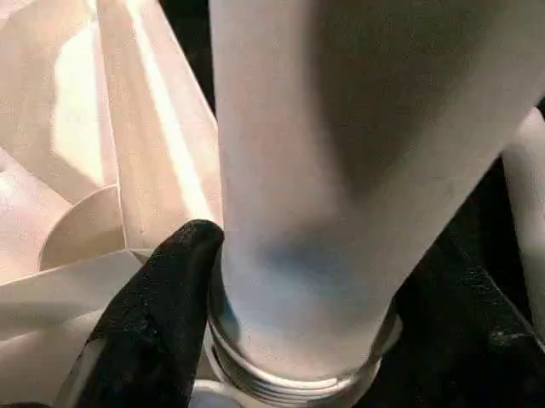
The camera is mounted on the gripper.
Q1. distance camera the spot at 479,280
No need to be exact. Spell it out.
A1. Seven centimetres.

